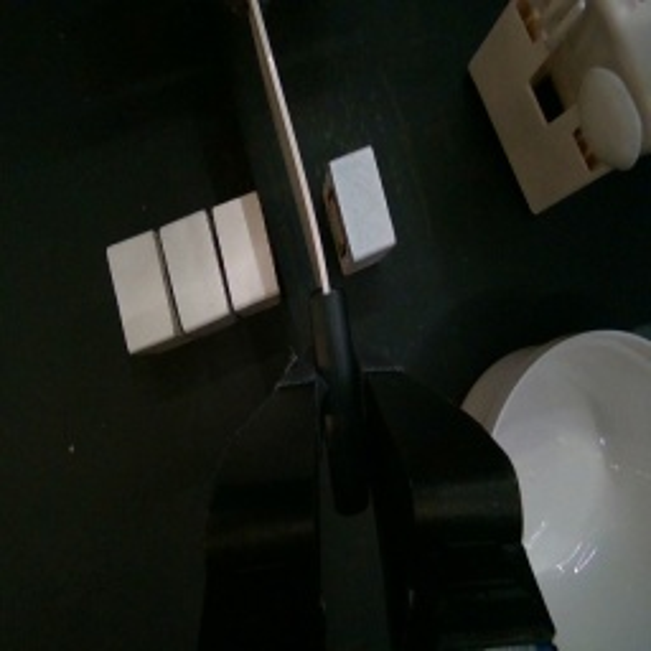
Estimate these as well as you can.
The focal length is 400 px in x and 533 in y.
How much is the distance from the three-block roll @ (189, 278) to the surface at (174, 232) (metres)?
About 0.02m
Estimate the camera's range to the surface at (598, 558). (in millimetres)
About 225mm
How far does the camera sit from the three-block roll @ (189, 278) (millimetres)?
About 186mm
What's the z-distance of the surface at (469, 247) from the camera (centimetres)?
About 24cm
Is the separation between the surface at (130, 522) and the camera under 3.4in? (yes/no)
No
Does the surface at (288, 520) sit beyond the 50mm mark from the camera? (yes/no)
Yes
